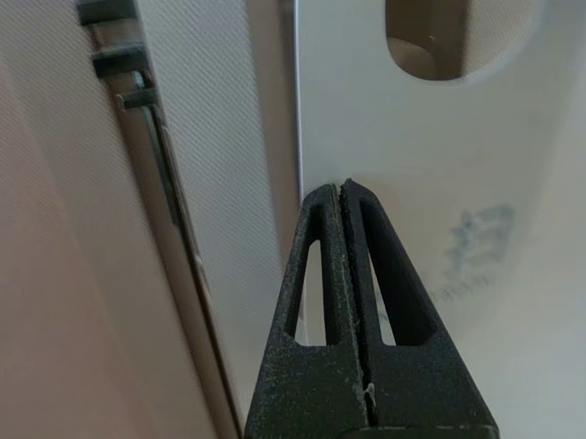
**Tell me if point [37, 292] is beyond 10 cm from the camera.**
yes

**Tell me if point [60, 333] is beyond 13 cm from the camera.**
yes

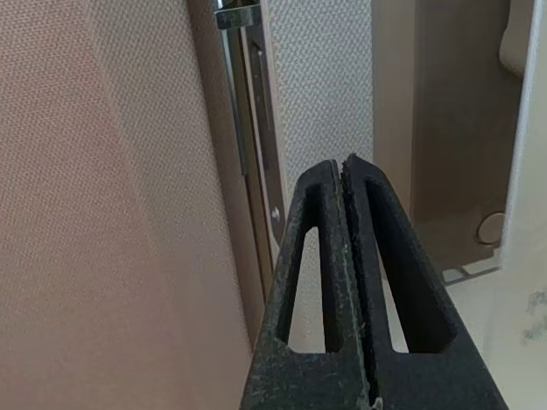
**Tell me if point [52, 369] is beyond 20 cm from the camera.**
yes

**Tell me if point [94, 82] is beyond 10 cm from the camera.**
yes

